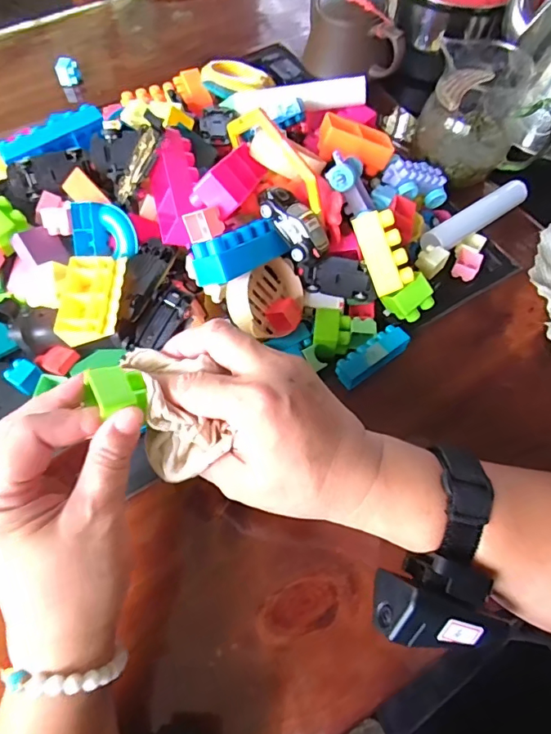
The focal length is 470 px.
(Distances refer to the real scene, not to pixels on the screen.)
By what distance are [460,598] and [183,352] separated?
20.0cm

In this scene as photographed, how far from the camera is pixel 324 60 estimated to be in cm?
50.1

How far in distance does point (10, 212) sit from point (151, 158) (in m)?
0.112

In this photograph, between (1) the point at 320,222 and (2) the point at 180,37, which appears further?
(2) the point at 180,37

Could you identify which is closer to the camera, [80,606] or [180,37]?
[80,606]

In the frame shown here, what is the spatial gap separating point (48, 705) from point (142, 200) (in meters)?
0.316

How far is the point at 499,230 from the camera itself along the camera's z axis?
0.452 metres

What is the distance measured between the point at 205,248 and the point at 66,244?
0.126 m

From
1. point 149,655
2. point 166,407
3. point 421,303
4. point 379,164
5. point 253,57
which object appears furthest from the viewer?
point 253,57

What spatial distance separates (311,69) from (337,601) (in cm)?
51.9

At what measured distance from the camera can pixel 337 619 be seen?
11.52 inches

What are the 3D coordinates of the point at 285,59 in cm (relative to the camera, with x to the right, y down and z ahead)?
(1.2, -36.2, 55.6)

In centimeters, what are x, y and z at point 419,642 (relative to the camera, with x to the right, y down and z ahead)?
(7.3, 13.9, 23.9)

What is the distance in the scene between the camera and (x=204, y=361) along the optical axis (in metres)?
0.270

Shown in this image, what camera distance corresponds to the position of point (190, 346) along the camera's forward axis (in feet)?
0.914

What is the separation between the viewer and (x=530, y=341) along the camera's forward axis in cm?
38.3

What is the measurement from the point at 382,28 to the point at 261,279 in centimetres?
30.3

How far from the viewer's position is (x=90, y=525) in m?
0.217

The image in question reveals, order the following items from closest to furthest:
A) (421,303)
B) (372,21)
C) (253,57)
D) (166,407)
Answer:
(166,407) < (421,303) < (372,21) < (253,57)

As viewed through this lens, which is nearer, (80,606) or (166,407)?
(80,606)

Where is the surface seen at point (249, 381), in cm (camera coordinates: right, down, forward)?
(-1.3, 0.7, 24.4)

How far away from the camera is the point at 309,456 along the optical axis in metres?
0.240

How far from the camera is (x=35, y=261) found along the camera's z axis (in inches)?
13.89
